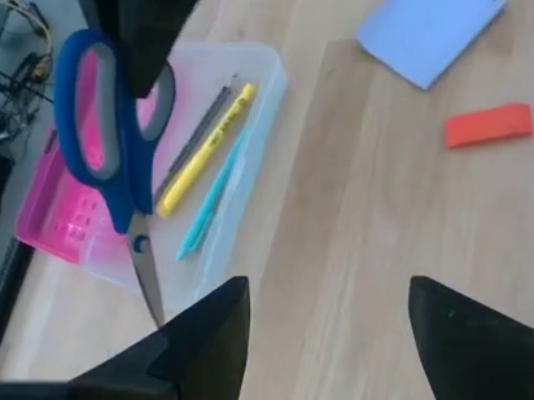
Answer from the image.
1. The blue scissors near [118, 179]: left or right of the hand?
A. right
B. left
B
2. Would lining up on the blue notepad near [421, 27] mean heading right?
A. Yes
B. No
A
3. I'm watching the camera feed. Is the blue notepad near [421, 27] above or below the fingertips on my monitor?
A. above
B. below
A
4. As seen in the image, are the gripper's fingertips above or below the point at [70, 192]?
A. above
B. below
B
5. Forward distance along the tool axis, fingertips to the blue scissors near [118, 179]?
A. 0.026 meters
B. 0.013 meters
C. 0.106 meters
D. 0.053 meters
C
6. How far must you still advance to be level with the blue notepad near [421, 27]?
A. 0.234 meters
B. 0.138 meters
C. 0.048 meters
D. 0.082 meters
A
